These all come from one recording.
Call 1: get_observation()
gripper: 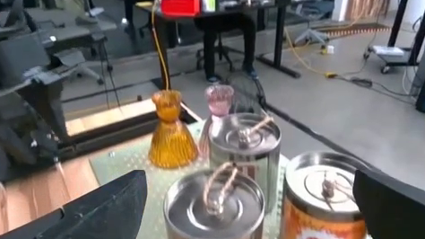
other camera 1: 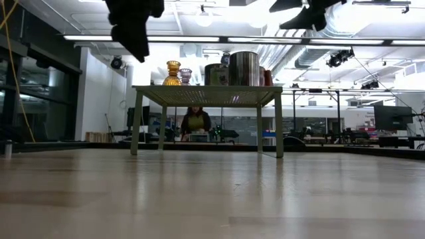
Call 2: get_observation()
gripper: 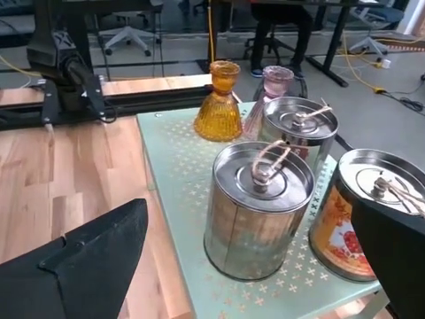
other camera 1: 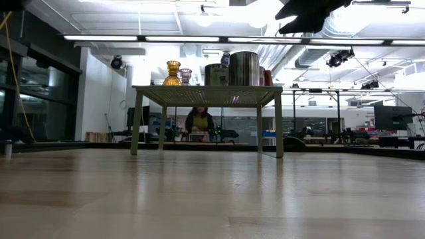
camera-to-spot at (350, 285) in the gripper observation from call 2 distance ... 24 cm
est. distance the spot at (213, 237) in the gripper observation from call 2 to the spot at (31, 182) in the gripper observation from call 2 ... 42 cm
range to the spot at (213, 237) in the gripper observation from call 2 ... 23 cm
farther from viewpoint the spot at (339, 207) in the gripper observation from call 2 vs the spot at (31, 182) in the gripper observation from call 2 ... the spot at (31, 182) in the gripper observation from call 2
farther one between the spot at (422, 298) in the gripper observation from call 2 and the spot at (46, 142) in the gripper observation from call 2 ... the spot at (46, 142) in the gripper observation from call 2
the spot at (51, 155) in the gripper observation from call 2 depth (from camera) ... 56 cm
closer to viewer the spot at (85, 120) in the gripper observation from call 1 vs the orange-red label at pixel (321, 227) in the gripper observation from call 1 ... the orange-red label at pixel (321, 227) in the gripper observation from call 1
